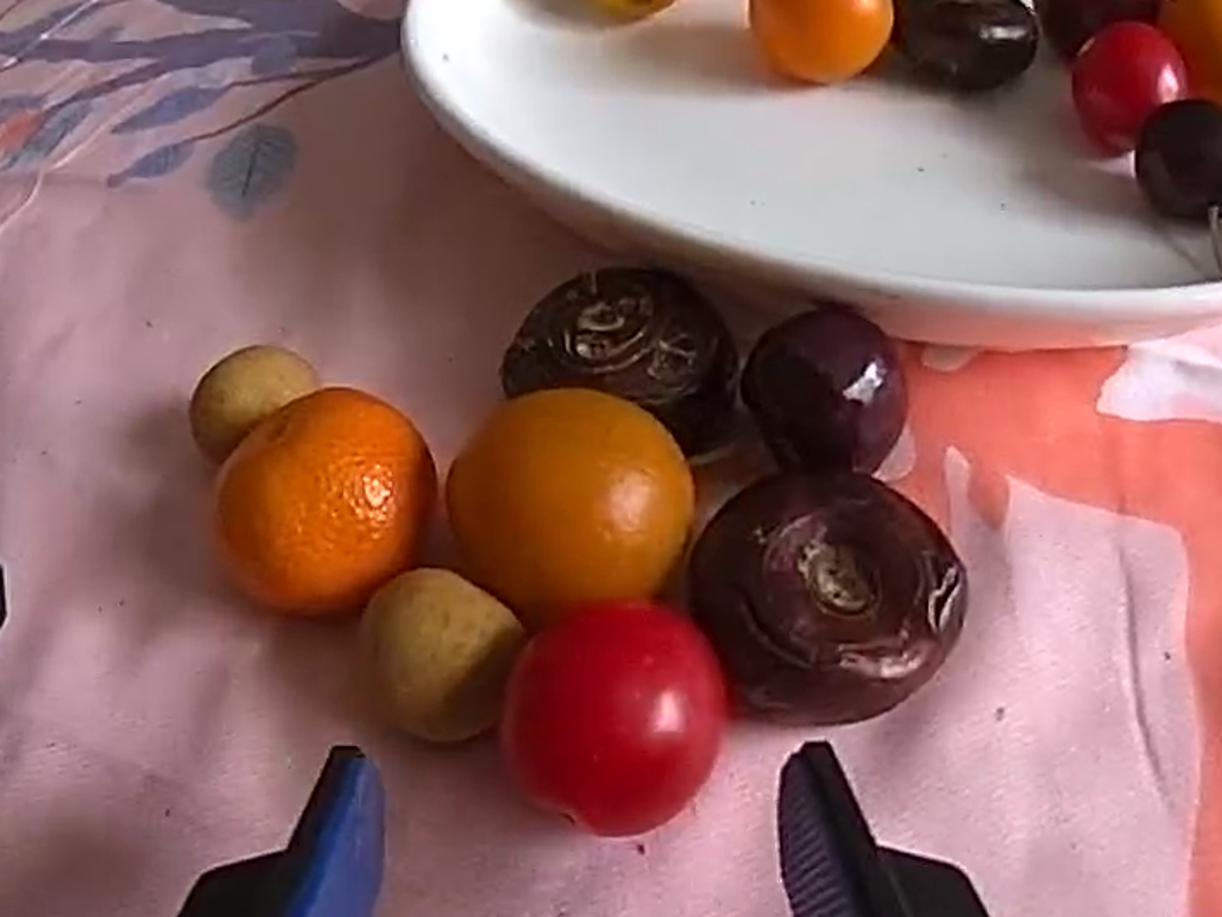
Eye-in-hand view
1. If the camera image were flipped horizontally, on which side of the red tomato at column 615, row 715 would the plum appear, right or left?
Left.
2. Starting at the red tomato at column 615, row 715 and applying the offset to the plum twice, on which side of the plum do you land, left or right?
Right.
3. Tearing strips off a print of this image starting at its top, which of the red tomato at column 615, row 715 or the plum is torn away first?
The plum.
